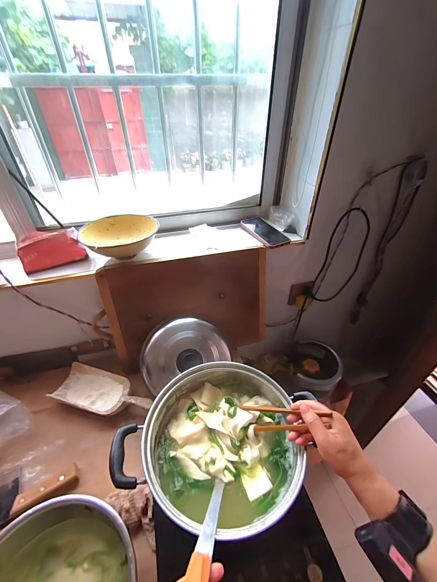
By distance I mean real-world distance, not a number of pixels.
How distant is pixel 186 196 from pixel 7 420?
2.597ft

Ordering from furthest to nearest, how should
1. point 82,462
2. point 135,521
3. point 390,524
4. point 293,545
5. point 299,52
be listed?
point 299,52
point 82,462
point 135,521
point 293,545
point 390,524

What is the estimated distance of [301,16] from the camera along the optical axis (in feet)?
1.909

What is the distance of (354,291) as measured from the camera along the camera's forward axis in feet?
3.232

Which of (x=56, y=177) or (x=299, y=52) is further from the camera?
(x=56, y=177)

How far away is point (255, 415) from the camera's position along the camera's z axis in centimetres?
46.5

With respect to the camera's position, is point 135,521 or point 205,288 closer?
point 135,521

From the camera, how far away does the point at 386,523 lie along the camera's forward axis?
0.971 feet

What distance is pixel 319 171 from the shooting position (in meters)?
0.649

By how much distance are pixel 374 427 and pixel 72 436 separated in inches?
39.93

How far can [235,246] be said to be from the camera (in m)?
0.710

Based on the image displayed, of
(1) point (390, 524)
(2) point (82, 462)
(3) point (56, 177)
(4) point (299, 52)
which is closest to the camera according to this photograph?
(1) point (390, 524)

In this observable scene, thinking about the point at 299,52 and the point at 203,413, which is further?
the point at 299,52

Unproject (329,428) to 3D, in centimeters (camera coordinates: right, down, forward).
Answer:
(15.2, 18.9, 35.0)

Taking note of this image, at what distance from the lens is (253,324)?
76.4 cm

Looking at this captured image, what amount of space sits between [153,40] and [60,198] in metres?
0.489

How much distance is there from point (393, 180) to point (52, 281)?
0.965 m

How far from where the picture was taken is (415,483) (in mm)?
1317

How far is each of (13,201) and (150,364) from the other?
513 mm

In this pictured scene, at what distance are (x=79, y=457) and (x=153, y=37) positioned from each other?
1003 millimetres

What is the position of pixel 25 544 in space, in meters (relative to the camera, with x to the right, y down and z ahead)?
(-0.335, 0.440, 0.443)

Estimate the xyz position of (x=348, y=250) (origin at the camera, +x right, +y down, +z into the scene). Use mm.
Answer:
(393, -122, 773)

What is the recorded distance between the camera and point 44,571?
1.410ft
